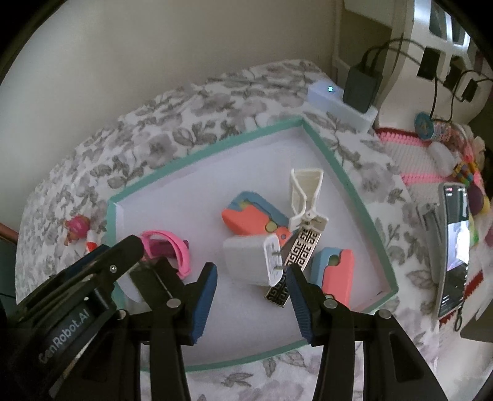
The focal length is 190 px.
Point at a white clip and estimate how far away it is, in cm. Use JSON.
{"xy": [305, 181], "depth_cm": 15.8}
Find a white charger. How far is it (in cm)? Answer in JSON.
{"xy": [254, 261], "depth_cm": 14.6}
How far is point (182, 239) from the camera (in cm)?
20.6
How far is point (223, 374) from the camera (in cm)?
15.0
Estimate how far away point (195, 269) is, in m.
0.192
